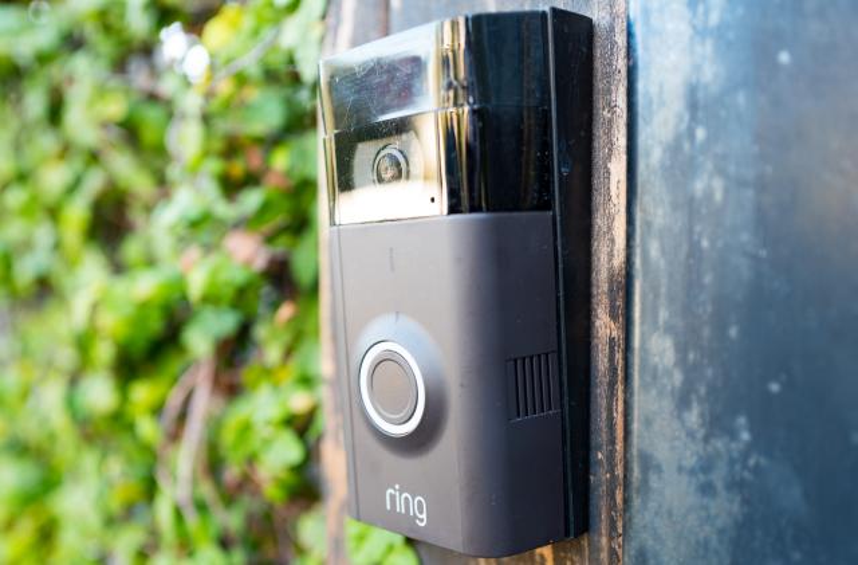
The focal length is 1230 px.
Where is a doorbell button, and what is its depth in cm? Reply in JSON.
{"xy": [392, 389], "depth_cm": 30.7}
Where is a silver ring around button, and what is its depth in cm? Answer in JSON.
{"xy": [369, 400], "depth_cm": 31.4}
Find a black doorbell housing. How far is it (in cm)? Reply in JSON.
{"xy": [465, 275], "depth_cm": 28.8}
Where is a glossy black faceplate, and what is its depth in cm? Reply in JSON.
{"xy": [441, 120], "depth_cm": 28.9}
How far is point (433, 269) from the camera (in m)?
0.293
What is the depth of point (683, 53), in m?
0.283
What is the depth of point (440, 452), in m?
0.298
